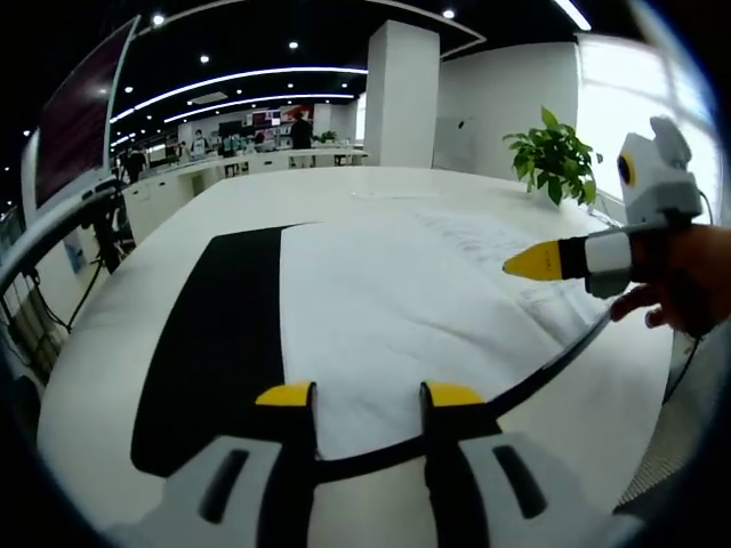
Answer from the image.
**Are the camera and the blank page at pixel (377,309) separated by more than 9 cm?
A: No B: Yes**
B: Yes

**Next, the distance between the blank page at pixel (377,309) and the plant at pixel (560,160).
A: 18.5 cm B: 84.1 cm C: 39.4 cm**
B: 84.1 cm

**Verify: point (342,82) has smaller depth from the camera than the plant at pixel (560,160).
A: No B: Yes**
A: No

